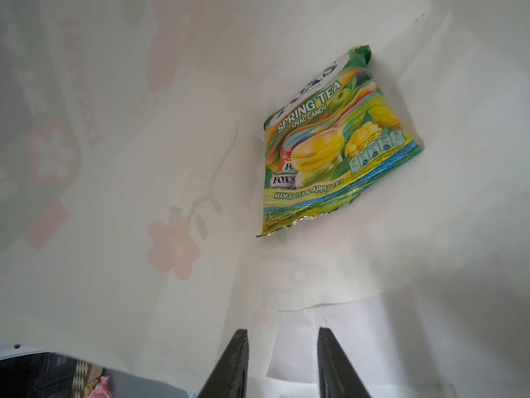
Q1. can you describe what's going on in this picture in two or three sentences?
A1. a shiny green and yellow packet of spring tea candy is lying on a pale, whitish surface. some of the pale material has faded pink flowers on it, and there's a plain white piece near the bottom. two dark gripper fingers poke in from the bottom edge.

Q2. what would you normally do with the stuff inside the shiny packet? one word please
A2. eat

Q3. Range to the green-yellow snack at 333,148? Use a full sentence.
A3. Relative to the camera, the green-yellow snack at 333,148 sits at a depth of 19.9 cm.

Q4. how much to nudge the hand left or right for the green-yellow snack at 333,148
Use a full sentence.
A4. Measured left/right from the fingertips, the green-yellow snack at 333,148 sits 4.9 cm right.

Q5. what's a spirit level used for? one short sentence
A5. it's used to check whether a surface is perfectly horizontal or vertical.

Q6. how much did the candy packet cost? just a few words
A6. can't tell from the photo

